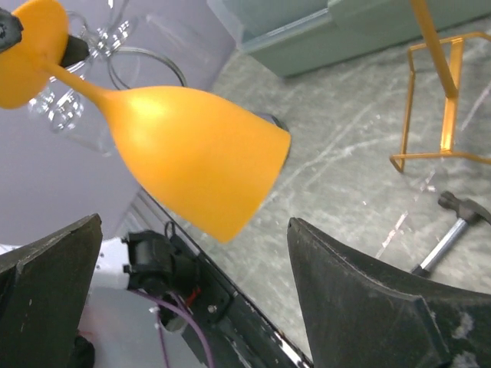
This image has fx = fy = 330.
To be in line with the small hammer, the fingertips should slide 28 cm to the right.
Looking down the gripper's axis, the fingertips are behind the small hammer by 12 cm.
